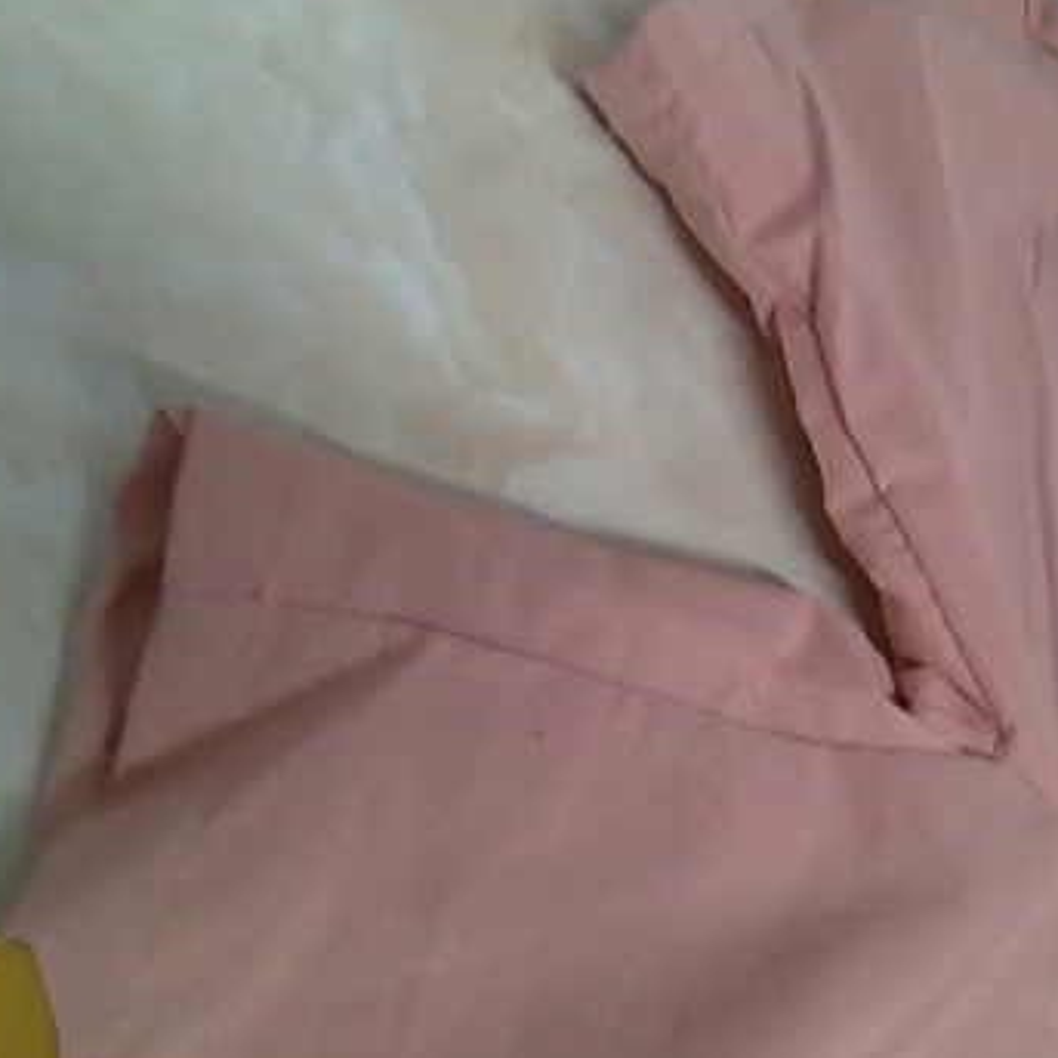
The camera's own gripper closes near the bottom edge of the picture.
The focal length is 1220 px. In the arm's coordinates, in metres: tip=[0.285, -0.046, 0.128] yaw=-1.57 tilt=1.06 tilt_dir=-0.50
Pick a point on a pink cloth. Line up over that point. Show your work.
Pink cloth: at (529, 914)
Going straight down, the gripper lands at: (113, 1046)
Offset right in the image ≈ 0.071 m
Offset up in the image ≈ 0.026 m
Image right, in the arm's axes = (cos(yaw), sin(yaw)) = (cos(-1.57), sin(-1.57)) = (0.001, -1.000)
Image up, in the arm's axes = (-sin(yaw), cos(yaw)) = (1.000, 0.001)
Move = offset right * image right + offset up * image up = 0.071 * (0.001, -1.000) + 0.026 * (1.000, 0.001) = (0.026, -0.071) m
New position = tip + move = (0.285, -0.046) + (0.026, -0.071) = (0.311, -0.117) m
Length of the move = sqrt(0.026^2 + (-0.071)^2) = 0.076 m
Already lined up (within 0.02 m)? 0.076 >= 0.02, so no
